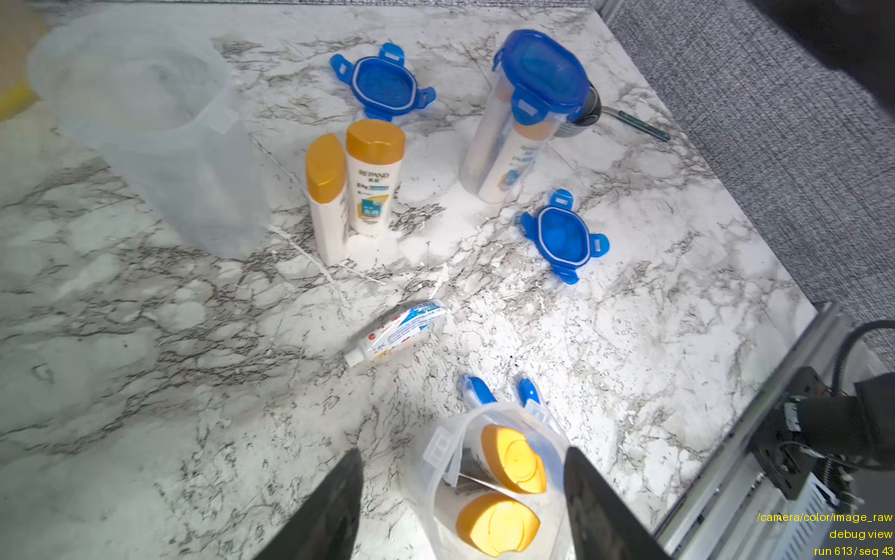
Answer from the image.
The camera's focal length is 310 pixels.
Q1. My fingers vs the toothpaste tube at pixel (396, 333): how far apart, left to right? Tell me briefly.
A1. 54 mm left.

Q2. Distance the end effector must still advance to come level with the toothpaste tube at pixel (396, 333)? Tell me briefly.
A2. Still 168 mm.

